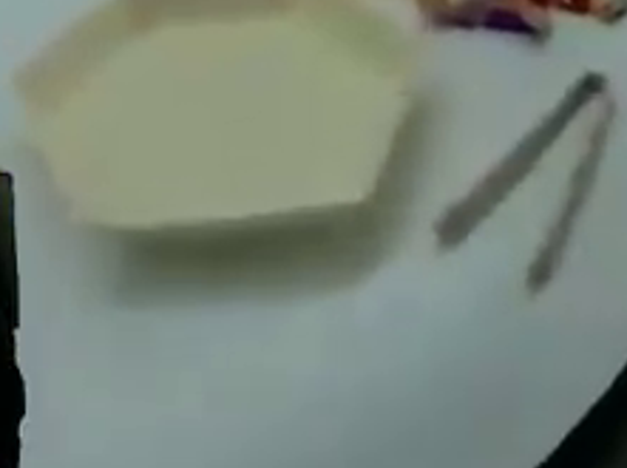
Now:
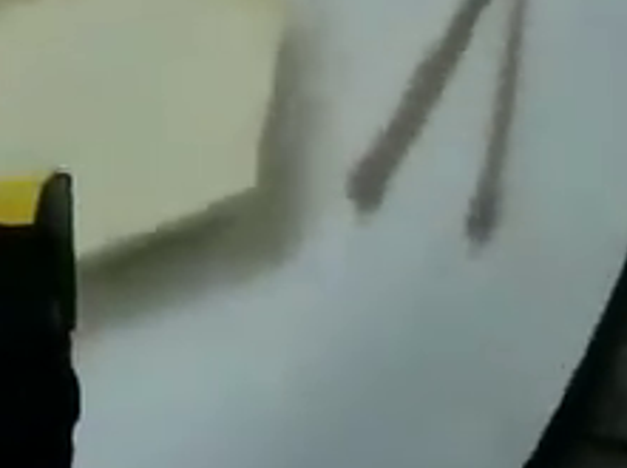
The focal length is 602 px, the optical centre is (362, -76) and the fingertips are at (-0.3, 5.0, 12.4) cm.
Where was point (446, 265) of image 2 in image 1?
[505, 304]
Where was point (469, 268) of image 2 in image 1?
[523, 310]
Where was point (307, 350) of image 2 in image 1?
[370, 349]
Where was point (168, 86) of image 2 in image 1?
[297, 116]
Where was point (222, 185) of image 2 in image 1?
[332, 195]
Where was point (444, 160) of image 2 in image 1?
[520, 222]
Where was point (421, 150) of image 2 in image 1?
[503, 211]
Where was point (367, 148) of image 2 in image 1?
[457, 200]
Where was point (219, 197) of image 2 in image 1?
[326, 203]
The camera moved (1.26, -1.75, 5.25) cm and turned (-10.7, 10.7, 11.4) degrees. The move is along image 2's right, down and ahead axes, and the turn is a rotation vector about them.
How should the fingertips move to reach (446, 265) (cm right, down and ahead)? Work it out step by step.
In image 1: (505, 304)
Lens distortion: too large to triangulate
Estimated depth ≈ 18.4 cm
Right of the camera ≈ 2.9 cm
Down from the camera ≈ 11.9 cm
From the fingertips = (right, down, depth) − fingertips = (2.9, 11.9, 18.4) − (-0.3, 5.0, 12.4) = (3.2, 6.9, 6.0) cm
Would closing now pinch that exact spot? no
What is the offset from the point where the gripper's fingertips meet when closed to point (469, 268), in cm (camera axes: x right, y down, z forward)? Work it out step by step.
In image 1: (523, 310)
Lens distortion: too large to triangulate
Estimated depth ≈ 18.2 cm
Right of the camera ≈ 3.7 cm
Down from the camera ≈ 11.9 cm
From the fingertips = (right, down, depth) − fingertips = (3.7, 11.9, 18.2) − (-0.3, 5.0, 12.4) = (4.0, 6.9, 5.8) cm
Would closing now pinch that exact spot? no
